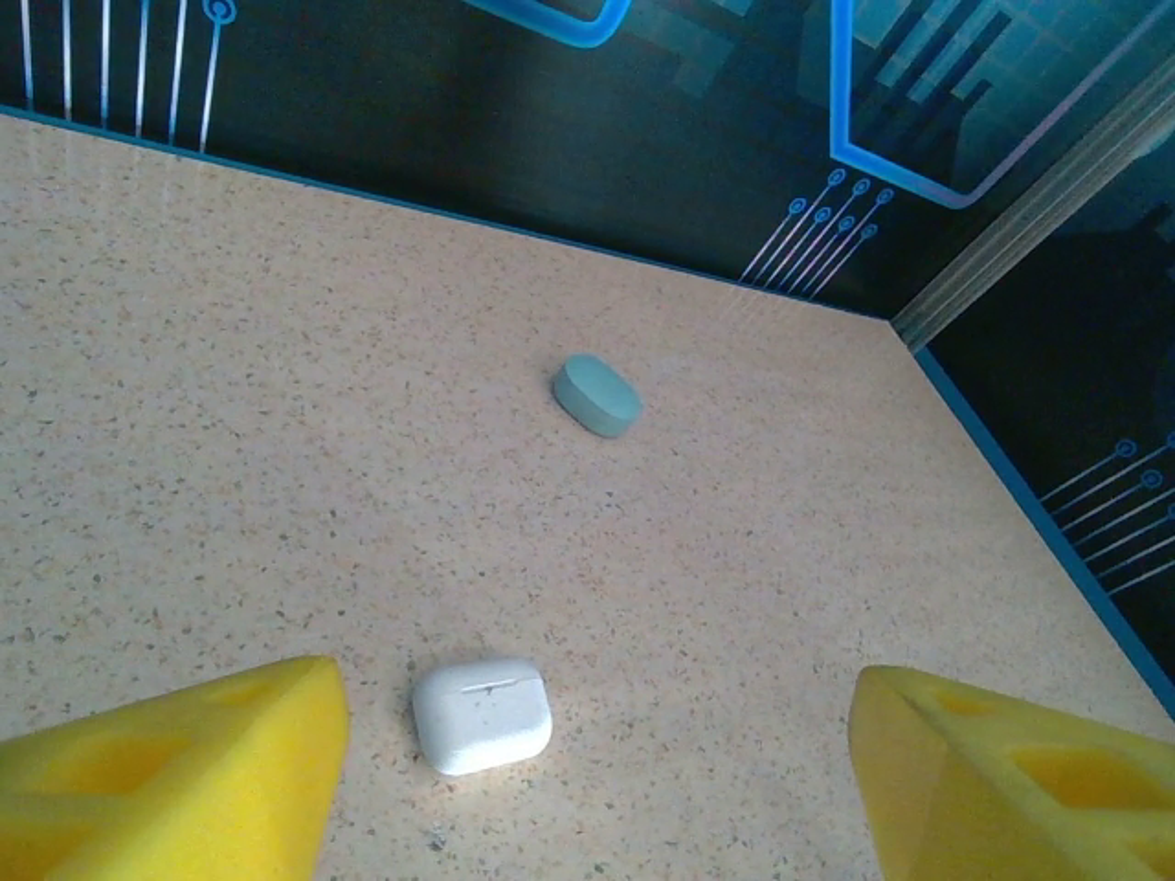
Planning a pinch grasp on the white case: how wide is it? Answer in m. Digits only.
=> 0.058
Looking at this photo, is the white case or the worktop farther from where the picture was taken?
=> worktop
